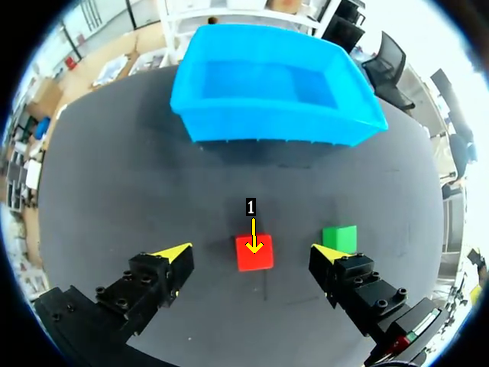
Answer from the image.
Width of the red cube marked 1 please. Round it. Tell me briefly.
The span of the red cube marked 1 from edge to edge is 0.03 m.
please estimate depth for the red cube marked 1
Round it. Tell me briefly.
From where the picture was taken, the red cube marked 1 is about 0.13 m away.
